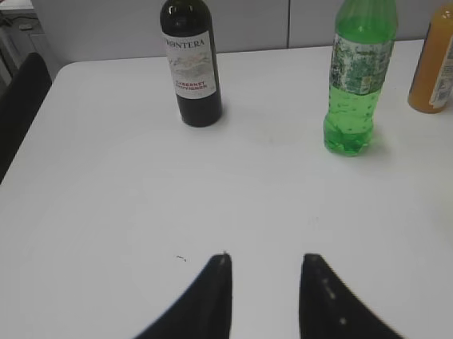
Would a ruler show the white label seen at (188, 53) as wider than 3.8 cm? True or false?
true

